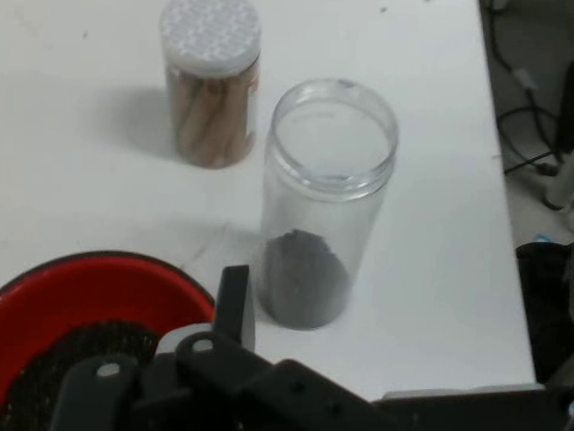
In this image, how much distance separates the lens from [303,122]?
343 mm

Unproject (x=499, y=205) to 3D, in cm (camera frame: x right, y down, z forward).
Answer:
(15.7, -0.8, 53.5)

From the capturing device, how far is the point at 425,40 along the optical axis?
2.039 feet

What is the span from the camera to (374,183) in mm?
339

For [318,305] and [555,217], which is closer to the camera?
[318,305]

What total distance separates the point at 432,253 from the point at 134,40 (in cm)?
29.8

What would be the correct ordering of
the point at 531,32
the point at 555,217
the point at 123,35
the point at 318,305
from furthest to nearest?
the point at 531,32 → the point at 555,217 → the point at 123,35 → the point at 318,305

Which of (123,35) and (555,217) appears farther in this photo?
(555,217)

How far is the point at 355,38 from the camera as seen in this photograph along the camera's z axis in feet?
2.023

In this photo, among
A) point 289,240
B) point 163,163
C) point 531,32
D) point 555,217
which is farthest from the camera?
point 531,32

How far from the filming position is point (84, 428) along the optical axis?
11.1 centimetres

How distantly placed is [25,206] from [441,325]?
296 mm

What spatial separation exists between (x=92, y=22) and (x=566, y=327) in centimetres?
65.1

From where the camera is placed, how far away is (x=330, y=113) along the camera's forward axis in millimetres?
347

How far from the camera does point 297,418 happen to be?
0.350ft

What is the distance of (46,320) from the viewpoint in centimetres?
43.2

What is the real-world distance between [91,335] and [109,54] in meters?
0.249

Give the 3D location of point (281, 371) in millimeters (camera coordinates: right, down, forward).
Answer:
(-1, 25, 118)

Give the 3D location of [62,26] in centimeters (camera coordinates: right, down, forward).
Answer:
(-18.5, -15.6, 59.7)

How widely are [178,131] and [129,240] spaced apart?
0.084 meters

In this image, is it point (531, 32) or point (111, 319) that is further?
point (531, 32)

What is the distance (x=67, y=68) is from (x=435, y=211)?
308 mm

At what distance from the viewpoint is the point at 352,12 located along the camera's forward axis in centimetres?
63.3
